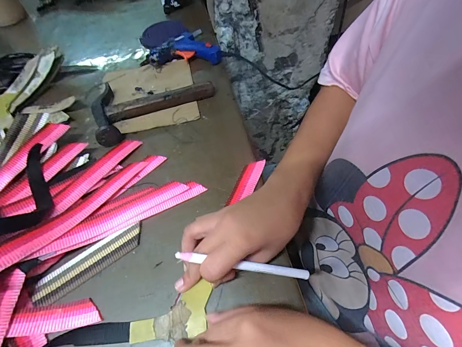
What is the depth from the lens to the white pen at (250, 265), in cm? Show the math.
Opposite edges: (174, 254), (309, 275)
Physical size across the line of sight ≈ 13.1 cm
Size in pixels = √((309 − 174)² + (275 − 254)²) = 137 px
Focal length ≈ 250 px
Depth = focal length × physical size ÷ size in pixels = 250 × 13.1 ÷ 137 = 23.9 cm
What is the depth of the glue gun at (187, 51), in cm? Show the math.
Opposite edges: (147, 55), (222, 52)
Physical size across the line of sight ≈ 14.1 cm
Size in pixels = √((222 − 147)² + (55 − 52)²) = 75 px
Depth = focal length × physical size ÷ size in pixels = 250 × 14.1 ÷ 75 = 47.0 cm
